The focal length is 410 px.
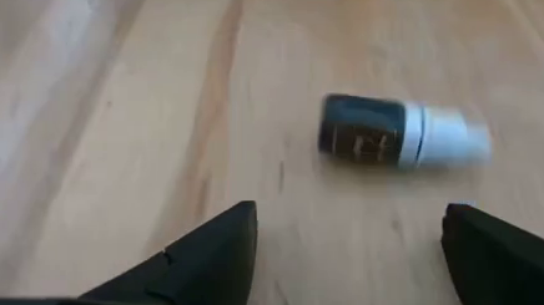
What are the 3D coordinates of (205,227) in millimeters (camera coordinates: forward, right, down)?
(88, -14, 16)

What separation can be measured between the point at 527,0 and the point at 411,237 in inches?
5.05

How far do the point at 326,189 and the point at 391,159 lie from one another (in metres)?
0.02

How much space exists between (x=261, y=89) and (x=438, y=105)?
6.3cm

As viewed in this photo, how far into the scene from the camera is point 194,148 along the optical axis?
0.444ft

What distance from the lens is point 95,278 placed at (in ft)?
0.37

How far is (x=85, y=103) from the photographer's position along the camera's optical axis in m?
0.15

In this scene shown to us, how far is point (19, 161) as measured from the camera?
0.462ft

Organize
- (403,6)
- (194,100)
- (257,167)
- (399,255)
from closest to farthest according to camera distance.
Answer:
(399,255) → (257,167) → (194,100) → (403,6)

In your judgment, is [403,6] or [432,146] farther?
[403,6]

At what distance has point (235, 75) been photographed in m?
0.15

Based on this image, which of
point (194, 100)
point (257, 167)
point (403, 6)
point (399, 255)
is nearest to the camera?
point (399, 255)

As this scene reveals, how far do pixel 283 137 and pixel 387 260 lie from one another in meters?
0.05

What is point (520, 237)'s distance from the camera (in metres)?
0.08

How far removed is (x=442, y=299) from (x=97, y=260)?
0.302 feet

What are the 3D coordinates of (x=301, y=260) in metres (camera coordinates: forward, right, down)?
(0.108, 0.008, 0.029)

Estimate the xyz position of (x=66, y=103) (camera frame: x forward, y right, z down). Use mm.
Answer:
(156, -75, -18)

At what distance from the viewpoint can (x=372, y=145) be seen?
0.11 metres

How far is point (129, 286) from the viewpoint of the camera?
6.4cm

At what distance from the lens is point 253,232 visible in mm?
102

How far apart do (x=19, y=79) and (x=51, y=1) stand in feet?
0.18

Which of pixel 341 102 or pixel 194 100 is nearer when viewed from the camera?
pixel 341 102
